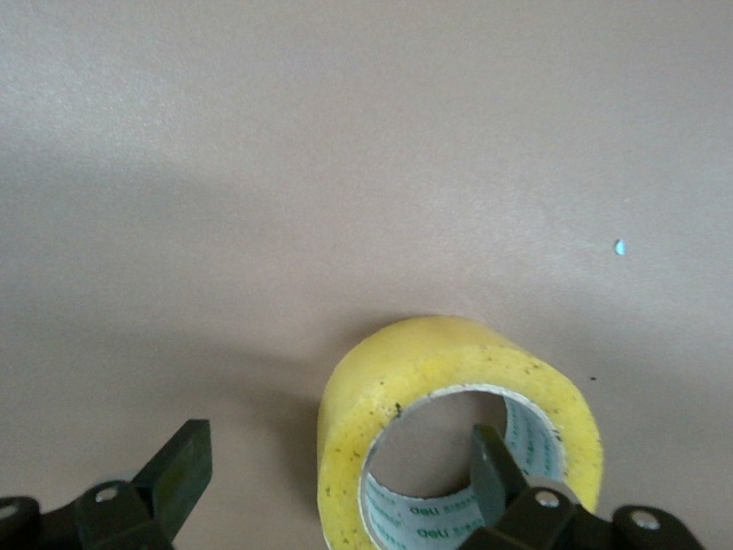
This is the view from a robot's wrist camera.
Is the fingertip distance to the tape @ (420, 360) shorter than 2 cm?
No.
